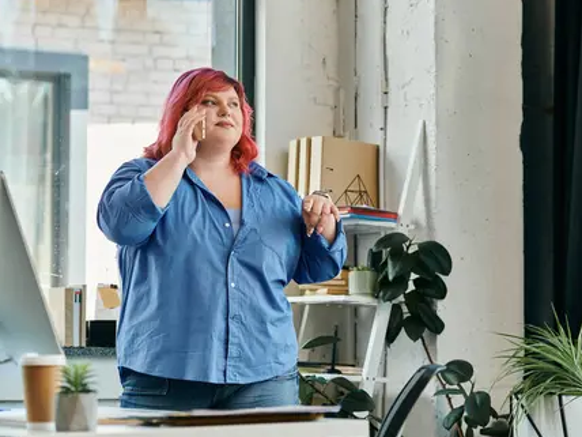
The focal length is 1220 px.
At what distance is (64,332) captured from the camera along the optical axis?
14.6 feet

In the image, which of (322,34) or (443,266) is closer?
(443,266)

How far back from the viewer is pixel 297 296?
4.62 m

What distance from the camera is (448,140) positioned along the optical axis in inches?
171

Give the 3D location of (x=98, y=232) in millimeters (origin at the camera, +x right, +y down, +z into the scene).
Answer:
(-729, 51, 4661)

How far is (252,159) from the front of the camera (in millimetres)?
3034

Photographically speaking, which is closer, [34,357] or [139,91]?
[34,357]

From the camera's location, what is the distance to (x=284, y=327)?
2.89m

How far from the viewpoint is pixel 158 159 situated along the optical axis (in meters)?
2.99

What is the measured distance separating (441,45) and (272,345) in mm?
1881

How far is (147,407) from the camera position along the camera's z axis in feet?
8.94

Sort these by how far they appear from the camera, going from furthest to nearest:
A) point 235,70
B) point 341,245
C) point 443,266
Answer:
point 235,70, point 443,266, point 341,245

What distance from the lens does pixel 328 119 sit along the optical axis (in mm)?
4903

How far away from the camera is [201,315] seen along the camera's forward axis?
110 inches

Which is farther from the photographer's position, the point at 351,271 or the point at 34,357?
the point at 351,271

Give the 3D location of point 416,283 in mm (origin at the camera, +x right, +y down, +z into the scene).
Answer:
(434, 225, 4212)

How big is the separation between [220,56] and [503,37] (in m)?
1.15

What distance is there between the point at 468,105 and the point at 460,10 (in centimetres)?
35

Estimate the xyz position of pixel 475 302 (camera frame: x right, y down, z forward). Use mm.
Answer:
(656, 300, 4343)

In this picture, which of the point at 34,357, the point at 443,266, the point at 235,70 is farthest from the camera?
the point at 235,70

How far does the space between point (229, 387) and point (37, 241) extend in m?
2.04

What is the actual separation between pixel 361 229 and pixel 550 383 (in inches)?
42.1

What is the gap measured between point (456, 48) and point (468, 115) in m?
0.24
